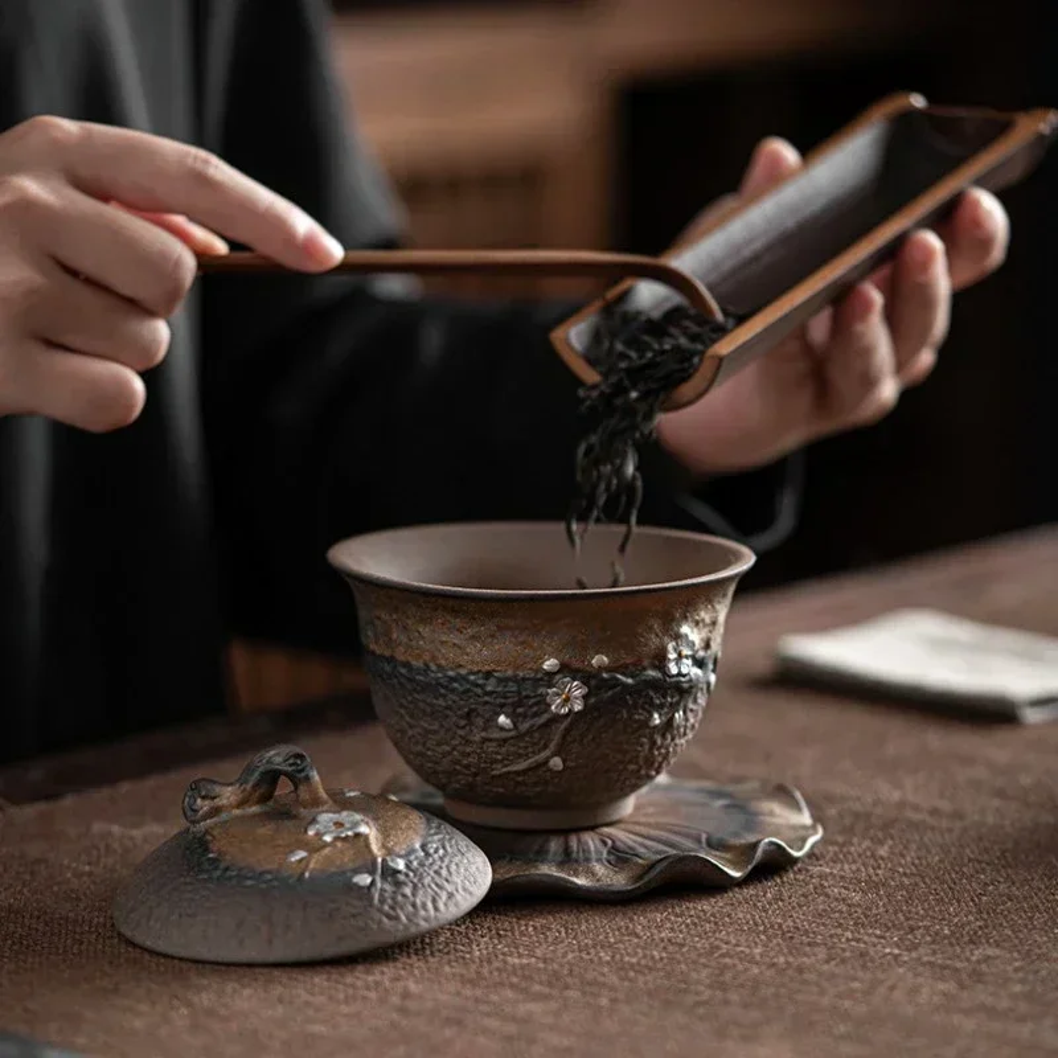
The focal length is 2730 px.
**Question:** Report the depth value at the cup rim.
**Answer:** The depth is 61.9 cm.

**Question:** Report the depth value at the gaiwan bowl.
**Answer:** The depth is 62.6 cm.

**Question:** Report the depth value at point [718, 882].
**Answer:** The depth is 63.9 cm.

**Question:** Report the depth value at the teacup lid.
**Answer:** The depth is 59.0 cm.

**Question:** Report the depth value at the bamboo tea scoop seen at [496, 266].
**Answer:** The depth is 69.2 cm.

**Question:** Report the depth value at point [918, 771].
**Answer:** The depth is 74.5 cm.

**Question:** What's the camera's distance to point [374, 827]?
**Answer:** Depth: 60.6 cm.

